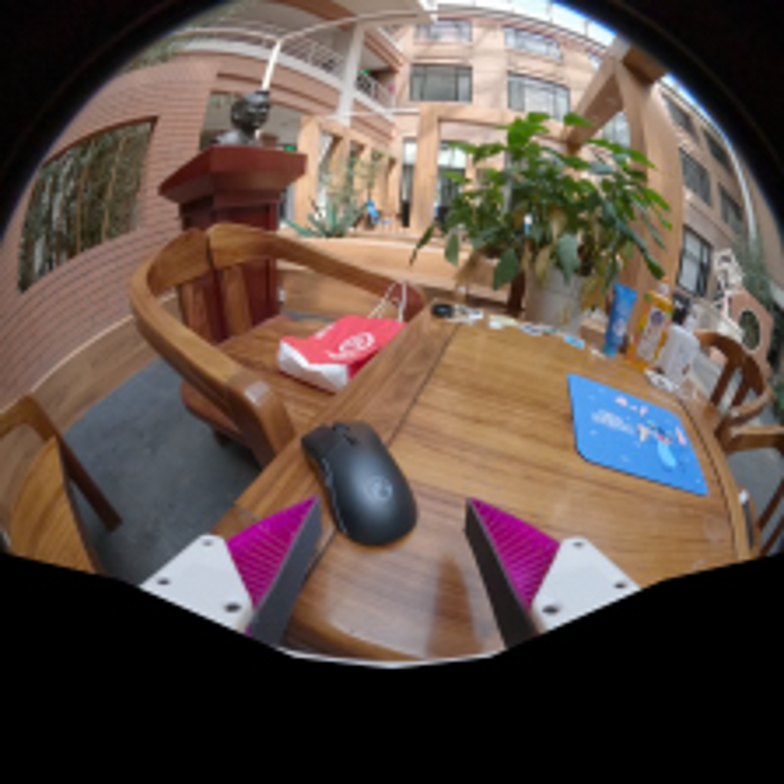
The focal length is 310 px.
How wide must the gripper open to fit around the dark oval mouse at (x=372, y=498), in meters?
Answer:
0.054 m
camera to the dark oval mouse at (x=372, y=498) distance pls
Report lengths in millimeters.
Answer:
202 mm
